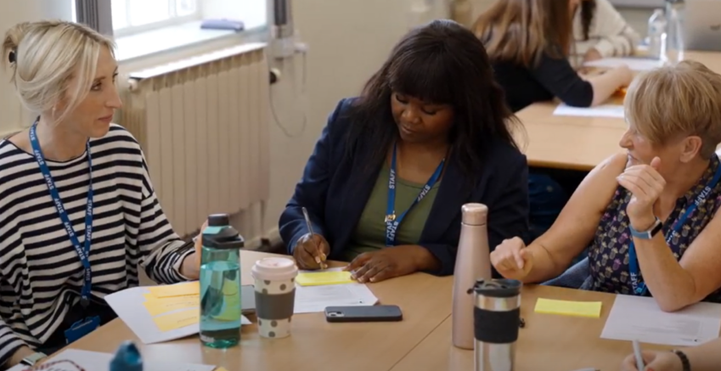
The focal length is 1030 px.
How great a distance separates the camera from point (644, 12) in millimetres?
7068

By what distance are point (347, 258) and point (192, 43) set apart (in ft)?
5.10

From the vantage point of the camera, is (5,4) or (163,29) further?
(163,29)

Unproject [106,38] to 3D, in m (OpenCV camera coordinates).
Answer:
(-0.57, -0.33, 2.30)

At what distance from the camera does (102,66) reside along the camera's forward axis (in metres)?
2.25

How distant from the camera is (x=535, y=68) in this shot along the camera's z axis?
392 cm

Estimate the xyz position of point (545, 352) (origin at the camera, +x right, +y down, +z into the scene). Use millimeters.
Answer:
(332, 300, 1844)

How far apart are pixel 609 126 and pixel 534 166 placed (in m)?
0.53

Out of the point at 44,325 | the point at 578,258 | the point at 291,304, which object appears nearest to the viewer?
the point at 291,304

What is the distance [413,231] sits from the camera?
2483 millimetres

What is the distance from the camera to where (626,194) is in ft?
7.39

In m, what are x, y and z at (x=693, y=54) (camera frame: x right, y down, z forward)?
(1.63, -0.64, 5.03)

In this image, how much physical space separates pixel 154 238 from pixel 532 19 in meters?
2.01

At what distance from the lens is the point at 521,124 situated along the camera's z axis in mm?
2768

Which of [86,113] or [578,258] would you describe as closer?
[86,113]

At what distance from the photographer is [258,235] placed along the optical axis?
4364 mm

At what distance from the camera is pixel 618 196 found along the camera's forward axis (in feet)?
7.42

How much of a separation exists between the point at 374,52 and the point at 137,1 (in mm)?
1553

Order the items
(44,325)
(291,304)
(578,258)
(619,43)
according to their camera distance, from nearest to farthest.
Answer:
(291,304) < (44,325) < (578,258) < (619,43)

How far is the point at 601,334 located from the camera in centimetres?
193

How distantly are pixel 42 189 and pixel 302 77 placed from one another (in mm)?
2356

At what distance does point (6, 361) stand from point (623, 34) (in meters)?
3.94

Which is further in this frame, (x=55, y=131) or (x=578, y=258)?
(x=578, y=258)
